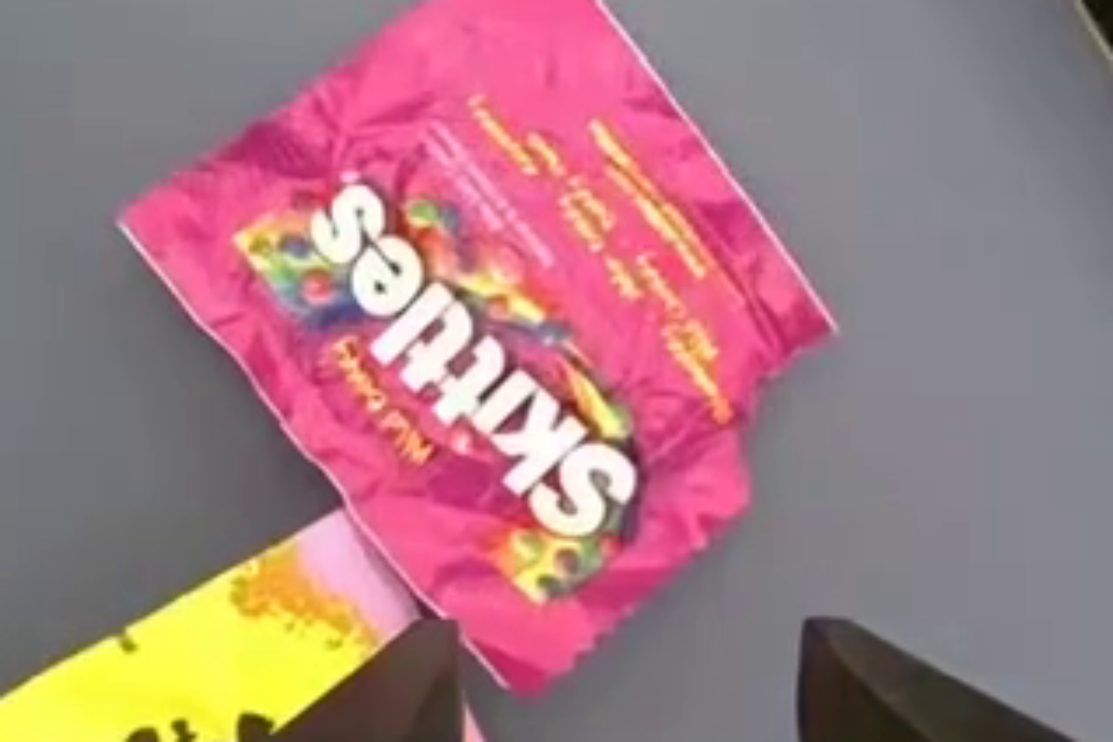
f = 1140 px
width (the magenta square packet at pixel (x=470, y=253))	0.071 metres.
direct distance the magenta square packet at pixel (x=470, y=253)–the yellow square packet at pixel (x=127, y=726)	0.078 metres.
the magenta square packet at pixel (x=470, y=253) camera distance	0.156 metres.
